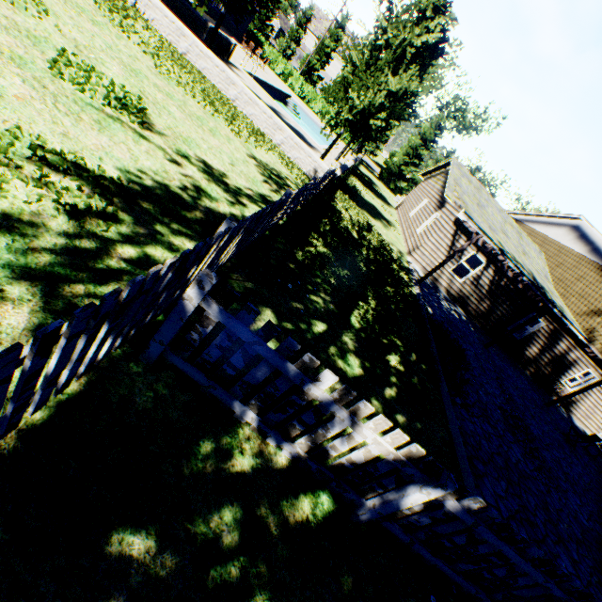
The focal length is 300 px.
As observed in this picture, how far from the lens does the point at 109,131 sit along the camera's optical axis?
206 inches

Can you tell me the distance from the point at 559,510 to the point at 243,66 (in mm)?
29498

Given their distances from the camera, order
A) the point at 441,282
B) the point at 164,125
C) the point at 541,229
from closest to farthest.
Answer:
the point at 164,125 < the point at 441,282 < the point at 541,229

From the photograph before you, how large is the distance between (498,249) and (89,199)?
17.1 meters

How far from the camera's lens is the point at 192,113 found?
8.59 meters

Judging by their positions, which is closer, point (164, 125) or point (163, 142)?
point (163, 142)

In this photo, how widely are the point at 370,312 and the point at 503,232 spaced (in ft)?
58.1

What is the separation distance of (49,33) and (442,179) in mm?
23209

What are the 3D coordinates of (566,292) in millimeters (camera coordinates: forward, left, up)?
(19500, -17215, 579)

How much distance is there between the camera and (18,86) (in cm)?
441

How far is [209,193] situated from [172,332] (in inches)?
170

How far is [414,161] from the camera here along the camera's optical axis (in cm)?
3694

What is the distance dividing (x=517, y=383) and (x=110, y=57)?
19.4 metres

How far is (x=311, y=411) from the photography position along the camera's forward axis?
9.54 ft

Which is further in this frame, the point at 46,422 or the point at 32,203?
the point at 32,203

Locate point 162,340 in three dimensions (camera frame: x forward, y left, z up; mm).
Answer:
(2803, 1292, -372)

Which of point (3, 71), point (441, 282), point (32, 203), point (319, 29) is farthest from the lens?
point (319, 29)

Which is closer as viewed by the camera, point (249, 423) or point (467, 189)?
point (249, 423)

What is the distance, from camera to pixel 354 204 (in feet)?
52.4

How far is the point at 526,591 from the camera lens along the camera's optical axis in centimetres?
344

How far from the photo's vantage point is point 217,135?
8.79 metres

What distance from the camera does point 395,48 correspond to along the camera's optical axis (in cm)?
1172

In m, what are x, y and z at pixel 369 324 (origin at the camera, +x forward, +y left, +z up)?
(7.26, -1.65, -0.58)
